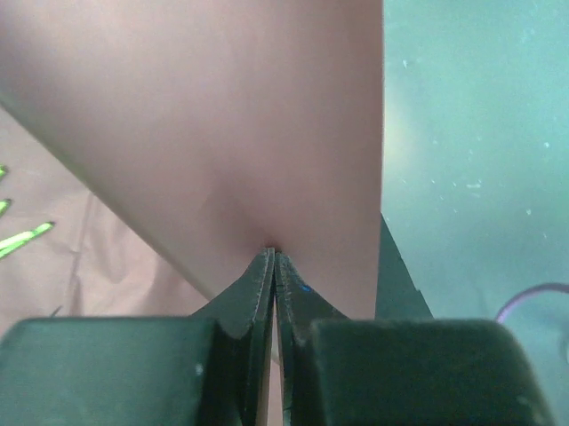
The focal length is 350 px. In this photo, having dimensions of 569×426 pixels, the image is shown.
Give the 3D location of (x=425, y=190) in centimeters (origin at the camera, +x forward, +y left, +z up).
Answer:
(31.1, -13.2, 2.3)

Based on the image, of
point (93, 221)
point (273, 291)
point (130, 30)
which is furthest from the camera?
point (93, 221)

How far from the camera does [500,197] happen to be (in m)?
0.321

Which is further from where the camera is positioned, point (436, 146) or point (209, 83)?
point (436, 146)

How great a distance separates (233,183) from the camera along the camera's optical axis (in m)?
0.190

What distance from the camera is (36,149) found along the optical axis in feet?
0.865

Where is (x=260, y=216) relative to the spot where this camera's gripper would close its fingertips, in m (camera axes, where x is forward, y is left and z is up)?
(0.043, 0.008, 0.018)

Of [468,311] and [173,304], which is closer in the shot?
[173,304]

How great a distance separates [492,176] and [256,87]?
9.92 inches

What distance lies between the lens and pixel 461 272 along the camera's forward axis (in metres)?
0.326

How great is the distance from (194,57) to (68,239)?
0.185m

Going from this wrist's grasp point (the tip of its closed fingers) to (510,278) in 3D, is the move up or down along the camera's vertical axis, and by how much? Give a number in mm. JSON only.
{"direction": "down", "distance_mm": 42}

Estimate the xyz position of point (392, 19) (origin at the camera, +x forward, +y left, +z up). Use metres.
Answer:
(0.287, -0.096, 0.164)

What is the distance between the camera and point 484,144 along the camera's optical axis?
1.025 feet

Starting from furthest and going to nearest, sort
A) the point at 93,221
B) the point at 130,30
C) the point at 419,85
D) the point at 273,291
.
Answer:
the point at 419,85
the point at 93,221
the point at 130,30
the point at 273,291

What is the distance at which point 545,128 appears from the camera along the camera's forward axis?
31.8 cm

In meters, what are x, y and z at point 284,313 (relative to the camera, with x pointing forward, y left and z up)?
(0.083, -0.002, -0.023)

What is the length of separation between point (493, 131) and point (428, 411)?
35.0cm

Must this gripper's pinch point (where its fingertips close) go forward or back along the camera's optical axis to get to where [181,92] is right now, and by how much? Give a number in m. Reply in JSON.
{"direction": "forward", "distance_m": 0.032}

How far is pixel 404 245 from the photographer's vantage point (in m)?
0.315

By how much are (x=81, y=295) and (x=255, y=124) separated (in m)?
0.209

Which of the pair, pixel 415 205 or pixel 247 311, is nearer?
pixel 247 311

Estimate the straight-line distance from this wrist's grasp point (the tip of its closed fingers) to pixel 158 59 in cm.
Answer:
11.9

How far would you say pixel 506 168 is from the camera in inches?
12.53

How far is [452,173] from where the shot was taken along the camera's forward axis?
1.024 feet

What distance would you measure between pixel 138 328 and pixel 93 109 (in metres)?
0.194

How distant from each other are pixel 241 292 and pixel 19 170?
258 mm
